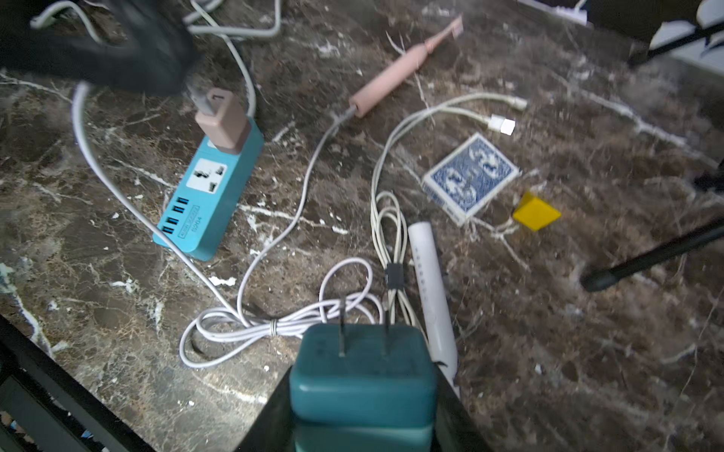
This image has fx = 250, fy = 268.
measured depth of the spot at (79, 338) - 247 mm
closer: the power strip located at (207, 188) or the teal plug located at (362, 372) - The teal plug
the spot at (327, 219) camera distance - 288 mm
